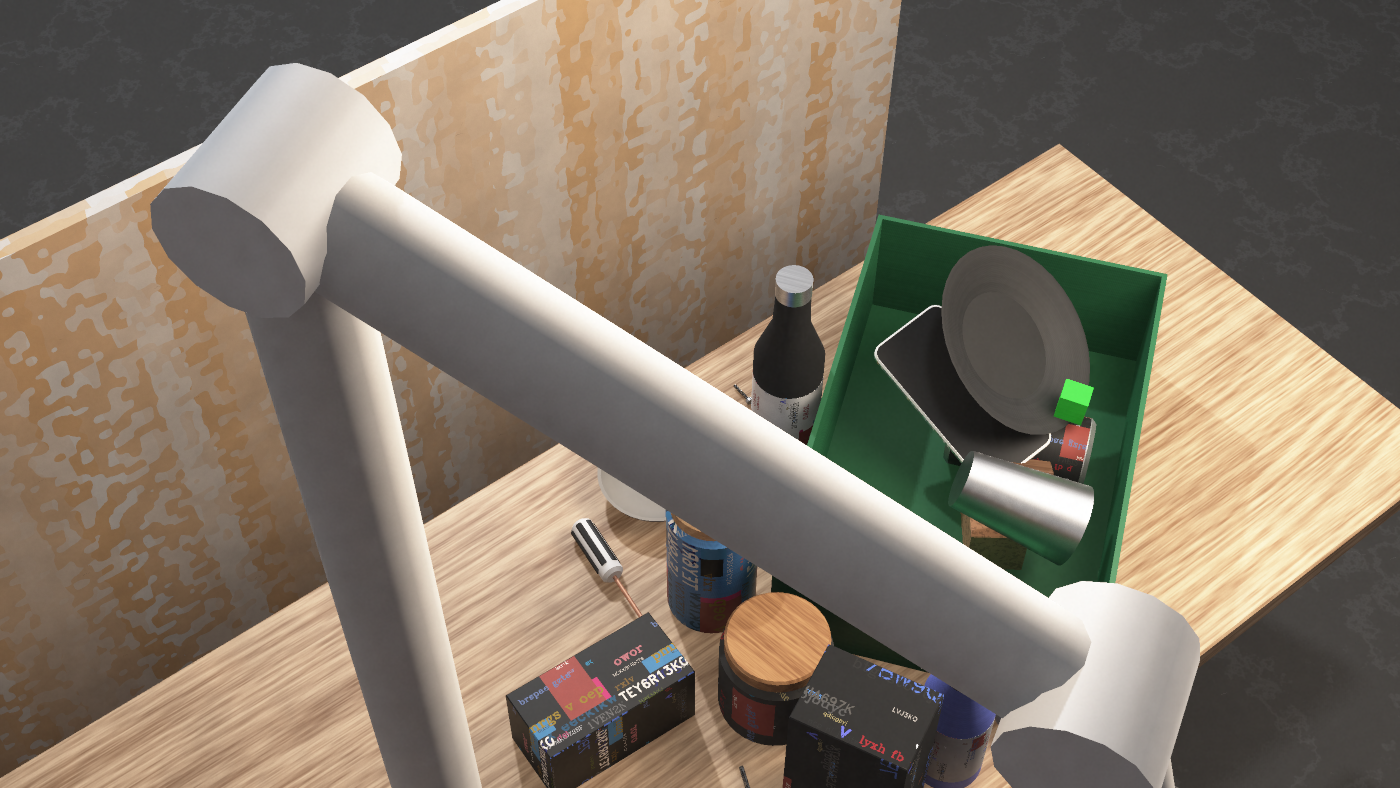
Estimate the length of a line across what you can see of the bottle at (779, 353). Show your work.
Physical span ≈ 5.8 cm
Opposite edges: (754, 351), (824, 357)
Span in the image = √((824 − 754)² + (357 − 351)²) = 70 px
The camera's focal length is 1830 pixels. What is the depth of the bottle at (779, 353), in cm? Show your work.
Depth = focal length × physical span ÷ span in the image = 1830 × 5.8 ÷ 70 = 151.6 cm
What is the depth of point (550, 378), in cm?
72.5
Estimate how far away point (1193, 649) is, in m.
0.78
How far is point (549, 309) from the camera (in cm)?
73.0
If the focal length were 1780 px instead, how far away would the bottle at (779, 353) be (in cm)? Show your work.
Depth = focal length × physical span ÷ span in the image = 1780 × 5.8 ÷ 70 = 147.5 cm
